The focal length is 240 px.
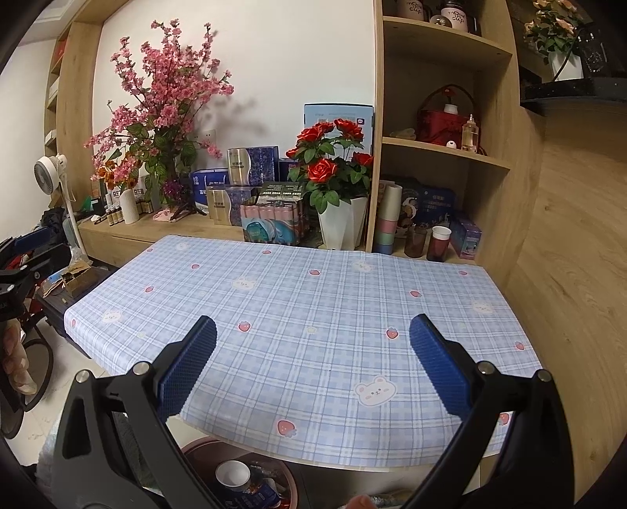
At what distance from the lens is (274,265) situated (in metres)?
0.675

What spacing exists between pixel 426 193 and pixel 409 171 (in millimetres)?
116

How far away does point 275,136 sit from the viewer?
3.249ft

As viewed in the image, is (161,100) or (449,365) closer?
(449,365)

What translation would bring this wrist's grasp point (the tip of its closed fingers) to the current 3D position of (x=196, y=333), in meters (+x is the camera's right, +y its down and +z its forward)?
(-0.051, -0.001, -0.039)

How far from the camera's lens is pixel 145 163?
995 mm

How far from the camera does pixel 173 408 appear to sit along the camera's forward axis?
0.200 ft

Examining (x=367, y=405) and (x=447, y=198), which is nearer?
(x=367, y=405)

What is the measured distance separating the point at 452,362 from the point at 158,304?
0.610m

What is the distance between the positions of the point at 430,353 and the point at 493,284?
702 mm

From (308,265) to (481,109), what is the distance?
0.856 m

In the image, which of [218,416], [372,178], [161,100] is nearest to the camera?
[218,416]

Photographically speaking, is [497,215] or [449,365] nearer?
[449,365]

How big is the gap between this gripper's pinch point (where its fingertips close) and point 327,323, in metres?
0.365

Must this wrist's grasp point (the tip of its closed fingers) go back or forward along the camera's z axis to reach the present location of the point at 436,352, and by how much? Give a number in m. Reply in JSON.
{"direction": "back", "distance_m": 0.046}

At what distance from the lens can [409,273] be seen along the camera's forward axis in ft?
2.099

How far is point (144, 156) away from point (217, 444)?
1161 mm

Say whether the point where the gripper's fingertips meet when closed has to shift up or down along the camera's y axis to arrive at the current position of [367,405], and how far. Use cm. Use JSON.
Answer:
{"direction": "down", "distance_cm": 20.0}

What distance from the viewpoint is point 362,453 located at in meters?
0.240

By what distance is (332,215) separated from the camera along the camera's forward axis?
0.733 meters

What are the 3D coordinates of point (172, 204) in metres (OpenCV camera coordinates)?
(-0.754, -0.251, 1.114)

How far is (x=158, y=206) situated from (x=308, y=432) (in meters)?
1.454

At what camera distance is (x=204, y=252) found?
28.87 inches

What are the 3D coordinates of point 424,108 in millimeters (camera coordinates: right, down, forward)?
(420, -543, 732)

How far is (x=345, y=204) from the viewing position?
2.299 ft

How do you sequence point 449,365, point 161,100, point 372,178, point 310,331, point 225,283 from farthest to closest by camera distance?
1. point 161,100
2. point 372,178
3. point 225,283
4. point 310,331
5. point 449,365

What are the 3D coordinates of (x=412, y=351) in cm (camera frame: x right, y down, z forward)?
(18.6, 18.8, 40.2)
